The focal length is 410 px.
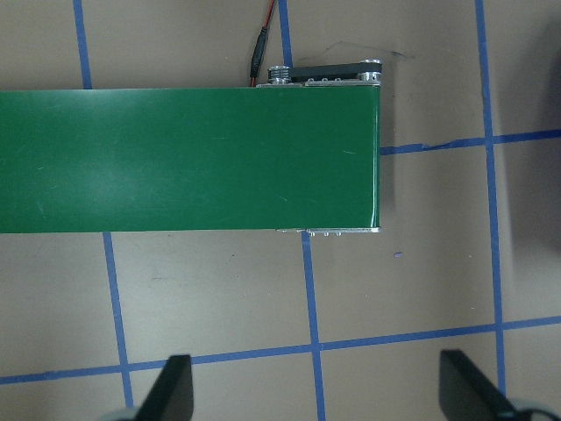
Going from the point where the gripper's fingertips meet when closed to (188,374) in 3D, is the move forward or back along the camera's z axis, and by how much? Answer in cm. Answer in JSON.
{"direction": "back", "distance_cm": 1.8}

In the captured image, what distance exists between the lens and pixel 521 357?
53.4cm

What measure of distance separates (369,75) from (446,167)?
166mm

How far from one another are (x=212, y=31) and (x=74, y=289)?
363 millimetres

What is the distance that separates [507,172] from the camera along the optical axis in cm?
51.1

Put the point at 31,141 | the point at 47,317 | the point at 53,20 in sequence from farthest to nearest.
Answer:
the point at 47,317 > the point at 53,20 > the point at 31,141

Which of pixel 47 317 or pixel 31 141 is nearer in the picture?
pixel 31 141

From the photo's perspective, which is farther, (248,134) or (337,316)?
(337,316)

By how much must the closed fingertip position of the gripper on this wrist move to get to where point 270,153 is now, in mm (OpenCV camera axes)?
(-27, -119, 275)

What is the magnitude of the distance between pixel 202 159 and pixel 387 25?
0.28 m

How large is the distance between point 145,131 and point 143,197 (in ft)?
0.23

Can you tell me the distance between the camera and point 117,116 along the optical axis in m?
0.43

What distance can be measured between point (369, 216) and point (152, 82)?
0.997ft

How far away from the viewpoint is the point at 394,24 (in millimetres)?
491

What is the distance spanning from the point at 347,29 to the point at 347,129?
145mm

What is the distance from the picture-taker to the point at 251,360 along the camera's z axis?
0.52 metres

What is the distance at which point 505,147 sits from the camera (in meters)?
0.51

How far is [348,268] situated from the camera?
0.52m

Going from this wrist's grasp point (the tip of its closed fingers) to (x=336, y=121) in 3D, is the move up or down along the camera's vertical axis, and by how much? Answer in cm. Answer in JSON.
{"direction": "up", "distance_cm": 15.2}

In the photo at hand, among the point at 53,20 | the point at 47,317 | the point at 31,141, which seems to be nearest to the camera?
the point at 31,141

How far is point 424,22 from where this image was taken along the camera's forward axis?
492 mm

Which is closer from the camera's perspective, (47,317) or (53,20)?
(53,20)

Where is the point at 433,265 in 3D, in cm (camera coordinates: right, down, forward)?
(18.9, 7.4, 51.9)

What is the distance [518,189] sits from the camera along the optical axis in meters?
0.51

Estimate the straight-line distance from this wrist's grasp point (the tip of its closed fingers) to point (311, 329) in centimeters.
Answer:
37.6

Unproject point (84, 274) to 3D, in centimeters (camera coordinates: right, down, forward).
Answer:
(-25.3, 8.4, 50.8)

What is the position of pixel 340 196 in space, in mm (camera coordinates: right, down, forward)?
(59, -13, 437)
